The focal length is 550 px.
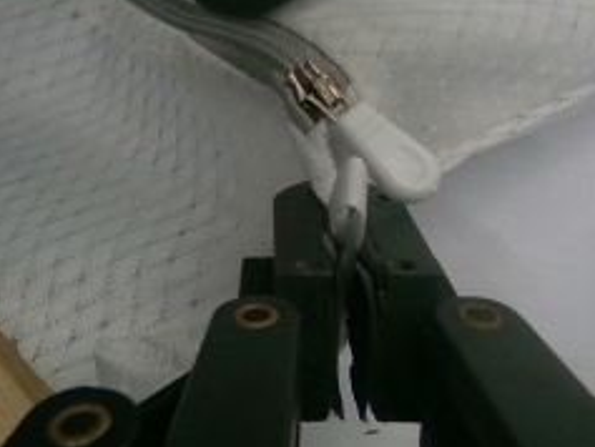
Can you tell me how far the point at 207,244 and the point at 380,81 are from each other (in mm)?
60

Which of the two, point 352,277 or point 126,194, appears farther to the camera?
point 126,194

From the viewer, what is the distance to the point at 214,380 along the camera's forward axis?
6.1 cm

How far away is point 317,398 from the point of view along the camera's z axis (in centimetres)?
8.0

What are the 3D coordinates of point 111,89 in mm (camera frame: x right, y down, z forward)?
(-52, -37, 149)

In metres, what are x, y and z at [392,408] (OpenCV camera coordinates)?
(0.013, 0.026, 0.079)

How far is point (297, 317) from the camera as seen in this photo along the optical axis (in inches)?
2.81

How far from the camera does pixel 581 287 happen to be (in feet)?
0.506

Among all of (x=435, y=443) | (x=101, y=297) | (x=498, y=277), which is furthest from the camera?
(x=498, y=277)

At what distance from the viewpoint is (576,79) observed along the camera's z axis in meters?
0.162

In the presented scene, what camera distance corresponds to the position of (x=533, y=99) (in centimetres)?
15.4

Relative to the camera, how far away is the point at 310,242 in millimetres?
85

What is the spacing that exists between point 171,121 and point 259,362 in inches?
3.81

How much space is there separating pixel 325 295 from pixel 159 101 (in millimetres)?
92

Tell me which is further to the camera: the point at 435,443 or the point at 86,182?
the point at 86,182

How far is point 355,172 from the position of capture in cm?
8.8

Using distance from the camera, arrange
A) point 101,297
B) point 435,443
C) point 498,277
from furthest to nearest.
point 498,277
point 101,297
point 435,443

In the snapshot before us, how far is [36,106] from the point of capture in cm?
14.5

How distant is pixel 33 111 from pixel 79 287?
0.186ft

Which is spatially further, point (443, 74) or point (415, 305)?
point (443, 74)

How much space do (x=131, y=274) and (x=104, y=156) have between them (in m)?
0.037

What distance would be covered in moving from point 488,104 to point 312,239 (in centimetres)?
8.7

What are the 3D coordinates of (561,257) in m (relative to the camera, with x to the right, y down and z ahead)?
(0.075, 0.009, 0.157)
